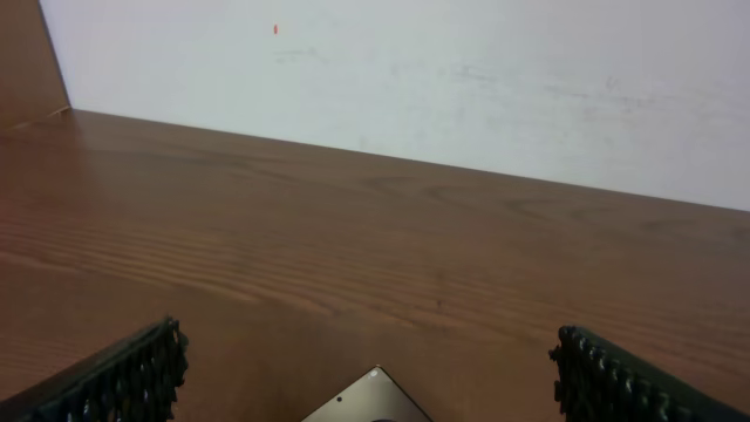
* **TCP to the phone along tool axis:** 9.8 cm
* **the phone side-to-side offset from the fingertips:** left: 0.3 cm
* **Vertical direction from the gripper's centerline to the phone in wrist view:** down
